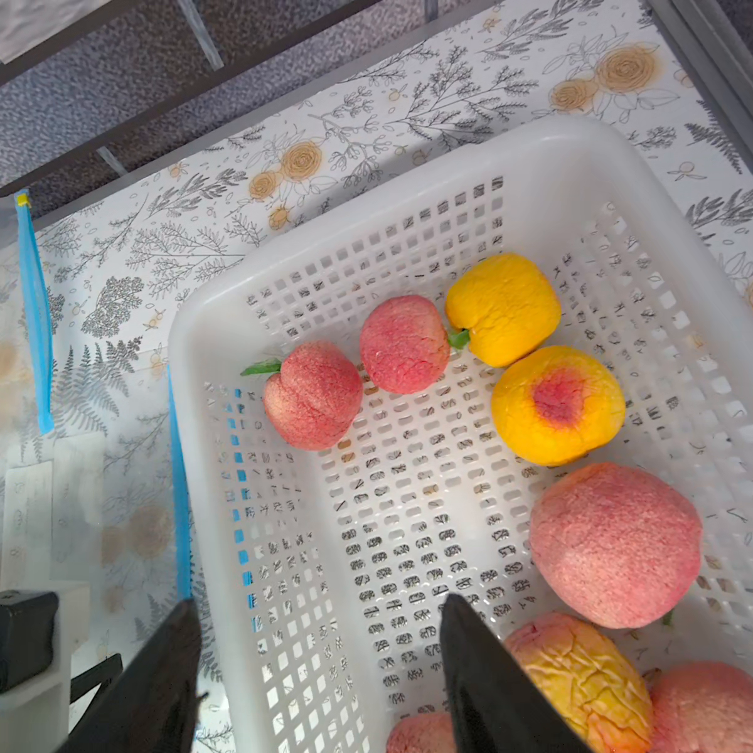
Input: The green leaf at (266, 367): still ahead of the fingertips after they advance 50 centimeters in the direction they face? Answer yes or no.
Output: No.
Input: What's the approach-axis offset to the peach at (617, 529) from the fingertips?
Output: 8.7 centimeters.
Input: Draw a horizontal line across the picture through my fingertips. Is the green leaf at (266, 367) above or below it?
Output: Above.
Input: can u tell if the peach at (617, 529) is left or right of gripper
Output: Right.
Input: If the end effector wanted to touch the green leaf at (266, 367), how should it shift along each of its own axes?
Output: Left 3.6 centimeters, down 3.5 centimeters and forward 20.2 centimeters.
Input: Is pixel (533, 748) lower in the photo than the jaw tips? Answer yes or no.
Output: Yes.
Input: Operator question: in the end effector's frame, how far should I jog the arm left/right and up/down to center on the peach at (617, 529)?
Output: Right 14.1 centimeters and down 6.0 centimeters.
